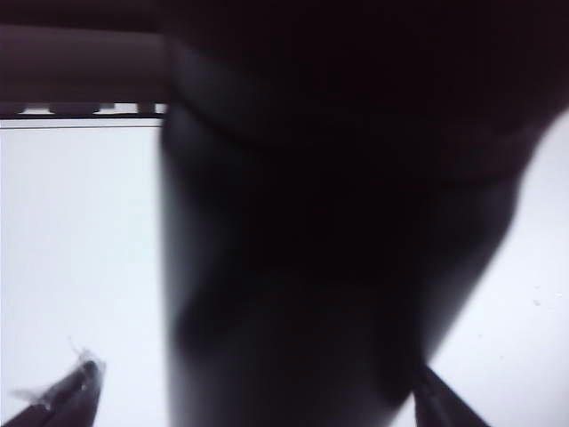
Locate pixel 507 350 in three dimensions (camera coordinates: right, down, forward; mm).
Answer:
(134, 85, 253)

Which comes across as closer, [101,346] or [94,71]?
[101,346]

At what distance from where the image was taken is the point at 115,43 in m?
0.434

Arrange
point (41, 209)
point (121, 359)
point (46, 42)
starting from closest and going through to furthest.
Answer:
point (121, 359) < point (41, 209) < point (46, 42)

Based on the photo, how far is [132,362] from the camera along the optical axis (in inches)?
8.18

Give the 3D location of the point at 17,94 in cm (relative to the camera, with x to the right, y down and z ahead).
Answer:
(-27.6, -12.0, 40.7)

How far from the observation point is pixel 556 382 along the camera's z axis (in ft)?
0.787

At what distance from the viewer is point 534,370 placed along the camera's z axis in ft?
0.801

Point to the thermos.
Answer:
[338,222]

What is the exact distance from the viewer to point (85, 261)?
0.835 feet

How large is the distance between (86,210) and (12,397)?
0.139 meters

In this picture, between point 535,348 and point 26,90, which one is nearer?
point 535,348

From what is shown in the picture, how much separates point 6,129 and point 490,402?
424 millimetres

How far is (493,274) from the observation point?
1.013ft

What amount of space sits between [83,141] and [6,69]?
0.476 ft

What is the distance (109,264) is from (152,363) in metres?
0.078

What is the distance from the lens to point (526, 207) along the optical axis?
0.397 metres

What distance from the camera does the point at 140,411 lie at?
0.621 feet
